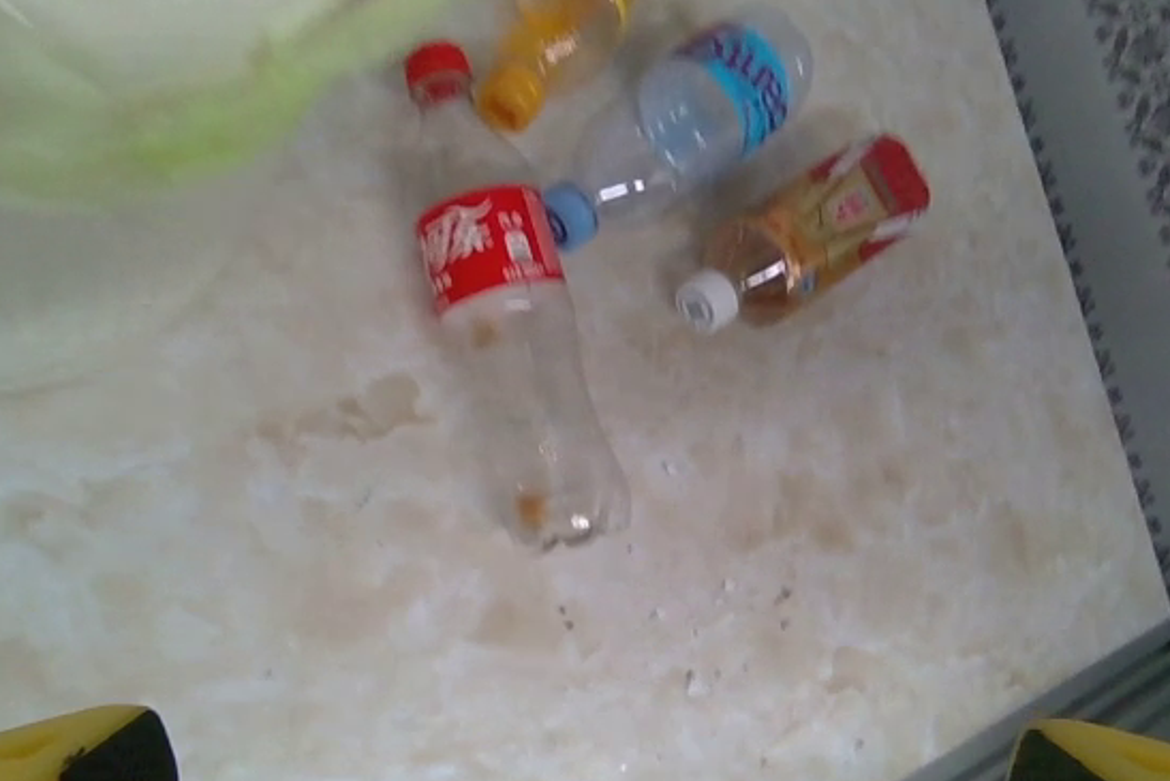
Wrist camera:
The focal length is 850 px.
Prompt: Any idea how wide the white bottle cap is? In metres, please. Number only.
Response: 0.033

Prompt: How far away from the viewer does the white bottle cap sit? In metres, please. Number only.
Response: 0.438

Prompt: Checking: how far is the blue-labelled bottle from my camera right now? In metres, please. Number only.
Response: 0.437

